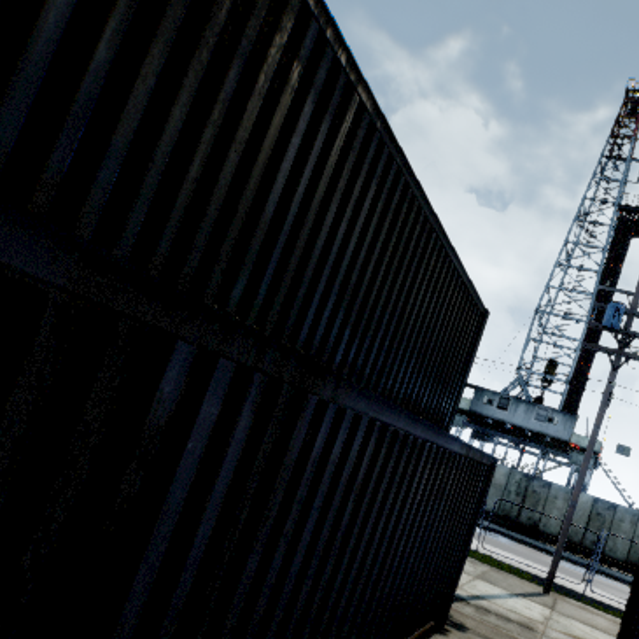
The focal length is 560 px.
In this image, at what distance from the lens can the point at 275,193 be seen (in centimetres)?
516

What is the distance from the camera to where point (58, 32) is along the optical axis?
341cm

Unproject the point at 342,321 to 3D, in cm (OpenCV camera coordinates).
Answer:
(31, 5, 668)

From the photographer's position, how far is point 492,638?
896cm

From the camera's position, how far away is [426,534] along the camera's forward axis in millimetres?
6637

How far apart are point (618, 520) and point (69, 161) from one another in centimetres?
3217

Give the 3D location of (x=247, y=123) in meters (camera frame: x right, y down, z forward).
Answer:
(-0.51, -1.49, 4.70)

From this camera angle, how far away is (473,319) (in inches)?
442

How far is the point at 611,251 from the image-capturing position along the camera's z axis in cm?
4351

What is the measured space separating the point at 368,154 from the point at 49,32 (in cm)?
353

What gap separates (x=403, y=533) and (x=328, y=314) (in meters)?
2.55

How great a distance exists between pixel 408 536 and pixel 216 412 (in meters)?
4.10

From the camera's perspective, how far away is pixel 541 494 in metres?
29.9

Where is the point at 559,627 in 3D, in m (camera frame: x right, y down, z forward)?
(5.29, 6.83, 11.06)

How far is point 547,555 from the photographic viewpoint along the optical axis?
25.2 metres

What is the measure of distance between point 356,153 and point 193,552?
4460mm

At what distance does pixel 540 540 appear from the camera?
1145 inches

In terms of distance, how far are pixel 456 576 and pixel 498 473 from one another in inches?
965
